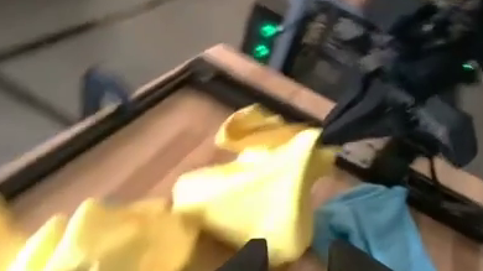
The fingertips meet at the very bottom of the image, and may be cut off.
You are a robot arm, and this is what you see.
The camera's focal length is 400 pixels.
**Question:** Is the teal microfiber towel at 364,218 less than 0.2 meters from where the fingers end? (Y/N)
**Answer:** N

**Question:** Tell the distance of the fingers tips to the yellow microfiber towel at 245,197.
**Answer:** 0.279 meters

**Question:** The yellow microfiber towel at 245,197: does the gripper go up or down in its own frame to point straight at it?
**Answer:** down

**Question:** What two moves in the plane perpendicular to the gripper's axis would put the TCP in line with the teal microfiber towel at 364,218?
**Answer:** right by 0.117 meters and down by 0.159 meters

